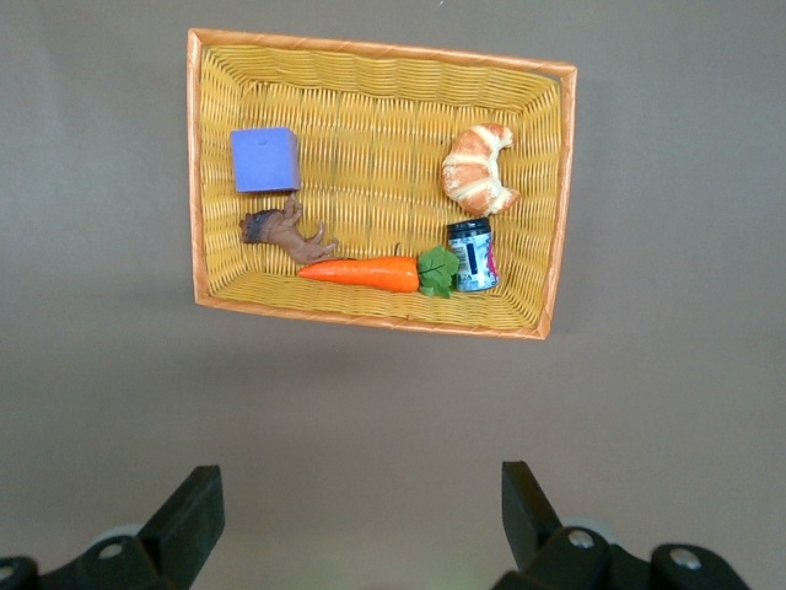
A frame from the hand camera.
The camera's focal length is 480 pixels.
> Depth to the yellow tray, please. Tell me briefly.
50.0 centimeters from the camera.
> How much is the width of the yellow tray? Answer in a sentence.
It measures about 39.9 centimeters.
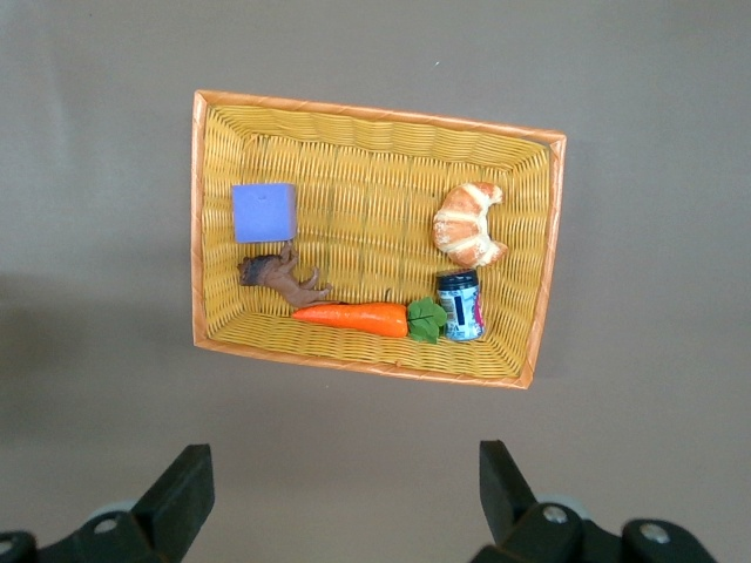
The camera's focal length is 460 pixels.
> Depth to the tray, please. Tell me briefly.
50.5 centimeters from the camera.
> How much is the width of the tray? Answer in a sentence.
It measures about 28.4 centimeters.
